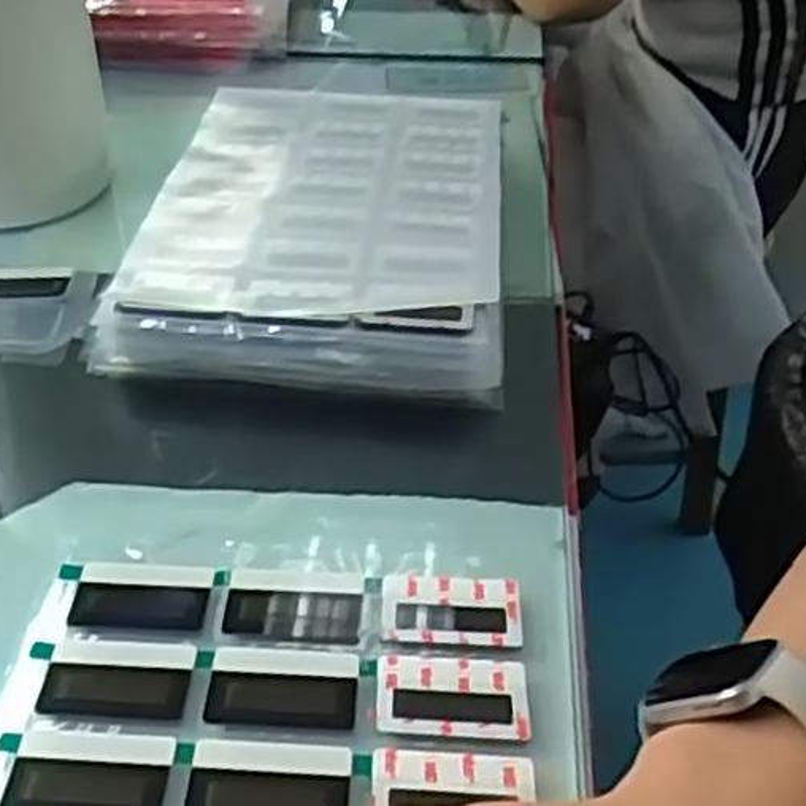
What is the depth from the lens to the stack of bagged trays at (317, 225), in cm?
63.4
